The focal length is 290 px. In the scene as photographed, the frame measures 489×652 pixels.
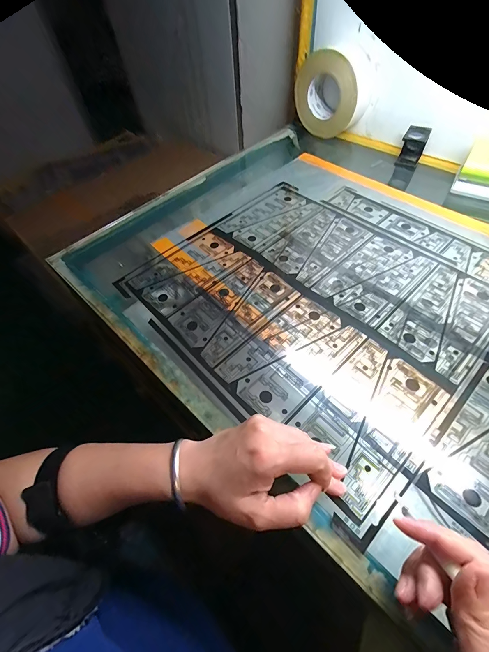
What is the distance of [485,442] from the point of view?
264 mm

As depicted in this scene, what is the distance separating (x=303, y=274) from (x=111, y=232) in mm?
332

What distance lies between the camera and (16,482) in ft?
0.850

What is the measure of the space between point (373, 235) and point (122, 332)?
387 millimetres

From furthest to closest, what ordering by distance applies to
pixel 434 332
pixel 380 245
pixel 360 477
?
pixel 380 245 > pixel 434 332 > pixel 360 477

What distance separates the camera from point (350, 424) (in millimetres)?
280

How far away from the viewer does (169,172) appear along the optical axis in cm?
135.9

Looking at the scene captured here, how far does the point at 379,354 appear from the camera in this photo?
322 millimetres

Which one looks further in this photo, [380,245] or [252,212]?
[252,212]

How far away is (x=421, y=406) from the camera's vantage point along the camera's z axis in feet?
0.936

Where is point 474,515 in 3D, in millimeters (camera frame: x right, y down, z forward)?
(186, 154, 235)

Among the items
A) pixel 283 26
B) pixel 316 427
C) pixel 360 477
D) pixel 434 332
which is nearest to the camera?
pixel 360 477

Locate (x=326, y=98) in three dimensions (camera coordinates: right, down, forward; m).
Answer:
(0.178, -0.498, 0.632)

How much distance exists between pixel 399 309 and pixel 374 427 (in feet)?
0.512

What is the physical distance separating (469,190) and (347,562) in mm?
569

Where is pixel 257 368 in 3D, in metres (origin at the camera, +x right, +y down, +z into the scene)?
(0.014, 0.047, 0.322)

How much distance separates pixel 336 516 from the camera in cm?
23.9

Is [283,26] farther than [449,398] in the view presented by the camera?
Yes

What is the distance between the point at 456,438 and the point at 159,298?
36.1cm

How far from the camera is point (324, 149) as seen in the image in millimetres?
687

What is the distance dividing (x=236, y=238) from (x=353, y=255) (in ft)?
0.579

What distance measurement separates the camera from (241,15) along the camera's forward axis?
707 mm

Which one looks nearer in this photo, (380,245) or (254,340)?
(254,340)
